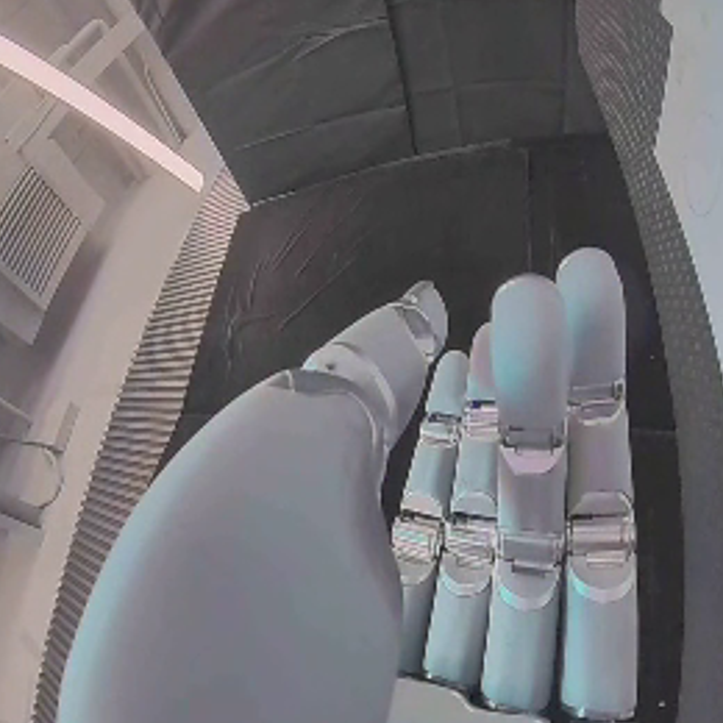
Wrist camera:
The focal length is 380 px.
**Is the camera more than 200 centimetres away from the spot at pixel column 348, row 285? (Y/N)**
N.

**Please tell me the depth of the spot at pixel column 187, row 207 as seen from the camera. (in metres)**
Around 1.832 metres.

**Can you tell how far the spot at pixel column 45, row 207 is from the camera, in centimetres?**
Around 148.6 centimetres.

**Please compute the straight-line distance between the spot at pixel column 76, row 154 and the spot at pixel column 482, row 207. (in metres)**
Around 2.146 metres.

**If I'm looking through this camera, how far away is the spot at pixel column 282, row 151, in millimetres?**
Around 1234 millimetres.

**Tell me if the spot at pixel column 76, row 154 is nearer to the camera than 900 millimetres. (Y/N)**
N.

